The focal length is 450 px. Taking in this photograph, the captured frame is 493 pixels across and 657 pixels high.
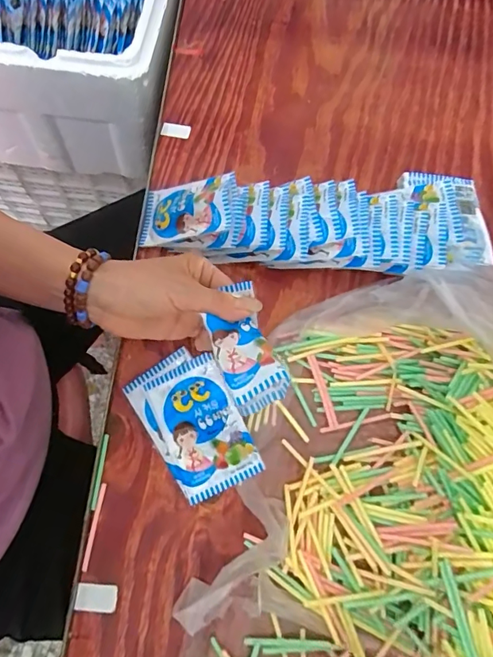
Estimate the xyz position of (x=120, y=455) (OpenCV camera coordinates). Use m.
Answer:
(-0.109, 0.105, 0.399)

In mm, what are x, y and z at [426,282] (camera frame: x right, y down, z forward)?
(143, -40, 380)

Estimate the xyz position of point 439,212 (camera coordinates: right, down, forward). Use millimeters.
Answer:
(180, -112, 432)

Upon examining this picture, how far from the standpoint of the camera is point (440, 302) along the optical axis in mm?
386

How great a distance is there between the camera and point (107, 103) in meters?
0.508

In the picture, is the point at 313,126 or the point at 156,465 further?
the point at 313,126

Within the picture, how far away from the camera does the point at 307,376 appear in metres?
0.427

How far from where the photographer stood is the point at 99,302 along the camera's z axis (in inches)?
13.02

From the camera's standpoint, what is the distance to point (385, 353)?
1.387 feet

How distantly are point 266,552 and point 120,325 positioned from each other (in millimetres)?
197

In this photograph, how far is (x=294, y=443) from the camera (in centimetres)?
41.0

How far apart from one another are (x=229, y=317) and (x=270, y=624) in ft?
0.759

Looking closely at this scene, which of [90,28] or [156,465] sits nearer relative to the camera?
[156,465]

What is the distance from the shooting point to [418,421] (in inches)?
16.45

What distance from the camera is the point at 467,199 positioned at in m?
0.459

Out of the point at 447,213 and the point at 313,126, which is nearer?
the point at 447,213

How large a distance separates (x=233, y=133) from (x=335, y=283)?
19.8 centimetres

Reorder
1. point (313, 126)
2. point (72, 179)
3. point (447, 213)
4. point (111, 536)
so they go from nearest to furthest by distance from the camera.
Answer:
point (111, 536)
point (447, 213)
point (313, 126)
point (72, 179)

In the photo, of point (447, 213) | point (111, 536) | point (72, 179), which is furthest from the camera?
point (72, 179)

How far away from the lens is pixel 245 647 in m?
0.380

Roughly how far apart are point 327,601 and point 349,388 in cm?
15.7

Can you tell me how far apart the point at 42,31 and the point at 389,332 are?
60.8 centimetres
